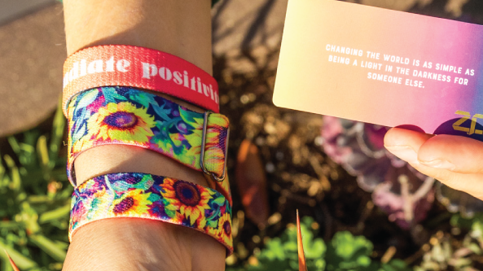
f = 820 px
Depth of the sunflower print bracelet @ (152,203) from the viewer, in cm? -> Roughly 30.6 centimeters from the viewpoint.
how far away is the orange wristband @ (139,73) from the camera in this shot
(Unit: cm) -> It's roughly 31.9 centimeters from the lens.
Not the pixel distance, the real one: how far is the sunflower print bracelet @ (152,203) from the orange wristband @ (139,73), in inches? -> Somewhere around 2.1 inches.
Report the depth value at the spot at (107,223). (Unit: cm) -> Close to 30.4 centimeters.
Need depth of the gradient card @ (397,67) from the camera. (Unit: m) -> It's about 0.307 meters away.
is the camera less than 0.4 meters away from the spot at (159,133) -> yes
